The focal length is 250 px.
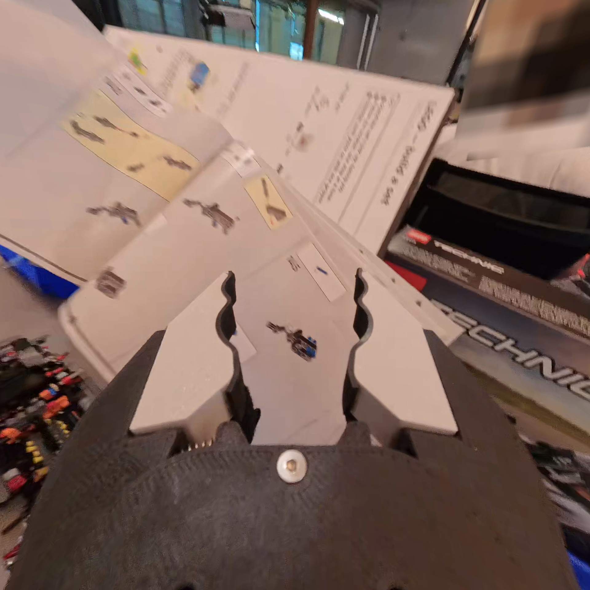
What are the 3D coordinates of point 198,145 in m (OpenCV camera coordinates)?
(-0.089, -0.139, 0.230)

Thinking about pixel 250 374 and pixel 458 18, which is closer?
pixel 250 374

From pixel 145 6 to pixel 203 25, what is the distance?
18.901 feet

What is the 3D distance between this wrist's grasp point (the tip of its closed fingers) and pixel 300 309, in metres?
0.062

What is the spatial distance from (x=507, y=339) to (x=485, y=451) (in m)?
0.165

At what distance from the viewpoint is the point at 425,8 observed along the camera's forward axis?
194.44 inches

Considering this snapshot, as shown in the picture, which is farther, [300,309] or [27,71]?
[27,71]

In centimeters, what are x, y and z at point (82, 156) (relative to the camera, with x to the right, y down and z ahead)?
(-21.0, -13.7, 24.4)

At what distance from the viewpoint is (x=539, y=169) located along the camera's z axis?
2.150 ft

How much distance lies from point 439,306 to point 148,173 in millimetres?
282

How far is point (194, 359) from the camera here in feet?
0.253

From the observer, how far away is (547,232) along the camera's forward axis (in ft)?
1.937

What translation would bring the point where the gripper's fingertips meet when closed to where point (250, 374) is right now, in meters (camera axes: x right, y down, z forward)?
(-0.037, 0.080, 0.049)

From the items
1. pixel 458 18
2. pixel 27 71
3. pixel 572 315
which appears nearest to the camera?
pixel 572 315

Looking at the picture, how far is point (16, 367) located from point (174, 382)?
1.358 feet

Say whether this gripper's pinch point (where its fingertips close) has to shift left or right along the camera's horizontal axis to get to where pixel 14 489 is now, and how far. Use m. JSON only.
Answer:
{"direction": "left", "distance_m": 0.270}

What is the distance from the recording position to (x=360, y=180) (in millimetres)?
217

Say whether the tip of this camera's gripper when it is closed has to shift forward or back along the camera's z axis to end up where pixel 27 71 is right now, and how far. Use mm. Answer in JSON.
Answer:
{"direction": "forward", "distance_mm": 81}

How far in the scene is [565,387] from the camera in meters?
0.167

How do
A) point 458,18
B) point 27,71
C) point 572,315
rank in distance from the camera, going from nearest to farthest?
point 572,315 < point 27,71 < point 458,18

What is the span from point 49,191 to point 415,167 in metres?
0.334

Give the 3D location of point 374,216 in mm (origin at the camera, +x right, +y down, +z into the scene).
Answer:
(68, -67, 211)

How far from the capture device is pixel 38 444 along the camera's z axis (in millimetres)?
269

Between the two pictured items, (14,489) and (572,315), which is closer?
(572,315)

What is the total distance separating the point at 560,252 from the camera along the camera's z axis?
613 mm

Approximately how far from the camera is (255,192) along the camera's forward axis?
8.44 inches

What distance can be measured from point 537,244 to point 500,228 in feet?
0.305
